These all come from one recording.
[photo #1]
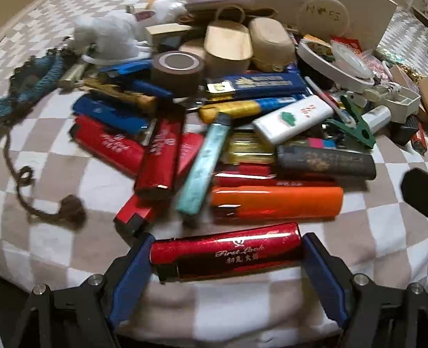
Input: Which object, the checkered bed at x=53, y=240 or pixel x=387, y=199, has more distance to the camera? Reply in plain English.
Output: Comparing pixel x=387, y=199 and the checkered bed at x=53, y=240, the more distant object is pixel x=387, y=199.
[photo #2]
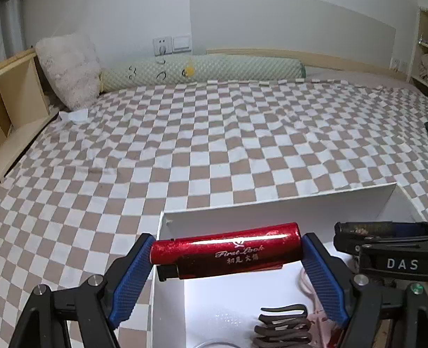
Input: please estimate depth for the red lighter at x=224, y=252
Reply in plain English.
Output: Relative to the camera, the red lighter at x=224, y=252 sits at a depth of 105 mm.
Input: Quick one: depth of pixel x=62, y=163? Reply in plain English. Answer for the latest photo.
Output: Pixel x=62, y=163 lies at roughly 449 mm from the camera.
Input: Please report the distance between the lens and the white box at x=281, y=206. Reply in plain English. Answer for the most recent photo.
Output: The estimated depth of the white box at x=281, y=206 from the camera is 219 mm.
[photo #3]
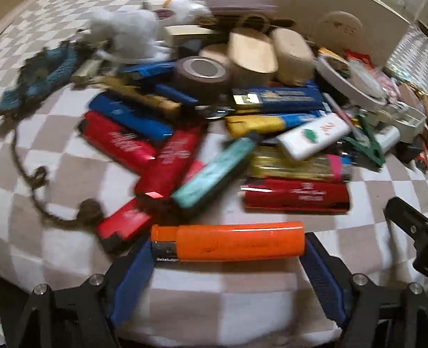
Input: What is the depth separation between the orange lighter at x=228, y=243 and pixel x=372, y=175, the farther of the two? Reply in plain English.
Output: Taking the orange lighter at x=228, y=243 as the reference, pixel x=372, y=175 is farther away by 50 mm.
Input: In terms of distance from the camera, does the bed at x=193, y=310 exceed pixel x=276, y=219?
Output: Nope
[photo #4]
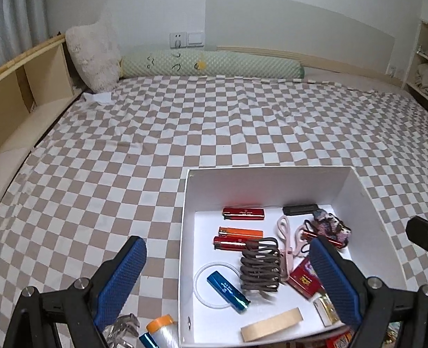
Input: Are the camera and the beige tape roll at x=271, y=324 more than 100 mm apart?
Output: Yep
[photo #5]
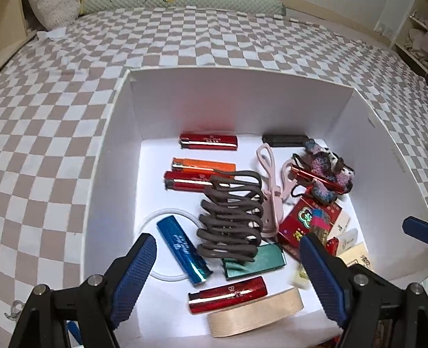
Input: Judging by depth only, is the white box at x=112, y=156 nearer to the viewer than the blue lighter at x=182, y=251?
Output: Yep
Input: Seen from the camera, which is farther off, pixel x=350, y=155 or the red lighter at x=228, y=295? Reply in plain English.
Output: When pixel x=350, y=155 and the red lighter at x=228, y=295 are compared by camera distance, the farther is pixel x=350, y=155.
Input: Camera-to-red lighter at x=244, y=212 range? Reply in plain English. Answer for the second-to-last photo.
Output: The estimated depth of the red lighter at x=244, y=212 from the camera is 407 mm.
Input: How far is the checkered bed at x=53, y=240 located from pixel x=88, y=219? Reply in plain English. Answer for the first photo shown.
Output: The actual distance between the checkered bed at x=53, y=240 and pixel x=88, y=219 is close to 30 mm.
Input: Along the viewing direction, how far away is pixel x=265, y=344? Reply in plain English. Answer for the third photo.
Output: Pixel x=265, y=344 lies at roughly 101 mm from the camera.
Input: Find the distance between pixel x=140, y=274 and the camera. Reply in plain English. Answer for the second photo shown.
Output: The distance between the camera and pixel x=140, y=274 comes out to 91 mm.
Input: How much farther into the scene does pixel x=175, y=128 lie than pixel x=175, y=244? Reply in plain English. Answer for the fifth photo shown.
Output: Depth-wise, pixel x=175, y=128 exceeds pixel x=175, y=244 by 77 mm.
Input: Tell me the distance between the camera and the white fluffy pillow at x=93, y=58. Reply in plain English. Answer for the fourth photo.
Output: The white fluffy pillow at x=93, y=58 lies at roughly 668 mm from the camera.
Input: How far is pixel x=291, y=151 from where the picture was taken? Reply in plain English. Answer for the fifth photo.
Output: Pixel x=291, y=151 is at a depth of 313 mm.
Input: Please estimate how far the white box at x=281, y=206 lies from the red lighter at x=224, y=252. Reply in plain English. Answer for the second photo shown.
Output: The estimated distance from the red lighter at x=224, y=252 to the white box at x=281, y=206 is 132 mm.
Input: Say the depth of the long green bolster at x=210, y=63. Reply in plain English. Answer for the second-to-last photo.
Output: The long green bolster at x=210, y=63 has a depth from the camera of 900 mm.
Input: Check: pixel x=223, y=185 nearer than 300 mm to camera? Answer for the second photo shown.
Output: Nope
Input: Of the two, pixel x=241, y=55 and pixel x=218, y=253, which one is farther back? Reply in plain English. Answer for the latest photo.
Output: Between pixel x=241, y=55 and pixel x=218, y=253, the more distant from the lens is pixel x=241, y=55.
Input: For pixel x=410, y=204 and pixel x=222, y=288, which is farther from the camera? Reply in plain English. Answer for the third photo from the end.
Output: Ranking pixel x=410, y=204 and pixel x=222, y=288 by depth, the farther comes out as pixel x=410, y=204.
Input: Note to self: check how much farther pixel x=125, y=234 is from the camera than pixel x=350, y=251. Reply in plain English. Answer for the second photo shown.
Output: The distance from the camera to pixel x=125, y=234 exceeds that to pixel x=350, y=251 by 177 mm.
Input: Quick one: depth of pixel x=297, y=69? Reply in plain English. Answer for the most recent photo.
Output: The picture puts pixel x=297, y=69 at a depth of 465 mm.
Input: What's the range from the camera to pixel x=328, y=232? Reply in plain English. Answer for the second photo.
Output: The estimated depth of pixel x=328, y=232 from the camera is 264 mm.
